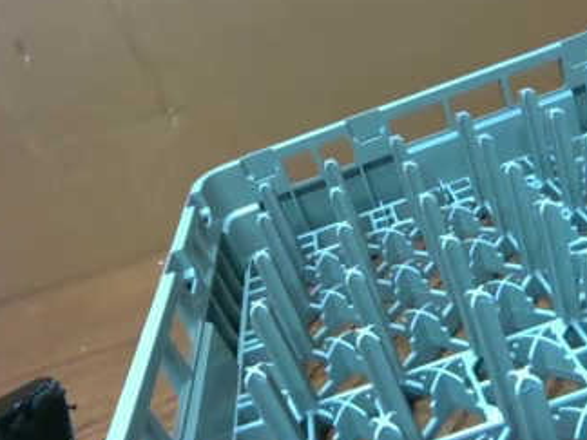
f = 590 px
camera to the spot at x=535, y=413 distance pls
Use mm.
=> 209 mm.
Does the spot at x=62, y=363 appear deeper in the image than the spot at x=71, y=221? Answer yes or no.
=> No.
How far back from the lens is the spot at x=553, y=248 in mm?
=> 304 mm.
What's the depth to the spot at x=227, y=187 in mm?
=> 503 mm.
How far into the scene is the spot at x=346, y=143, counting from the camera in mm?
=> 510 mm.
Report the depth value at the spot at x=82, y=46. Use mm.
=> 578 mm.
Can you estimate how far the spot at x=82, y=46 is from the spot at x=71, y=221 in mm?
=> 193 mm.
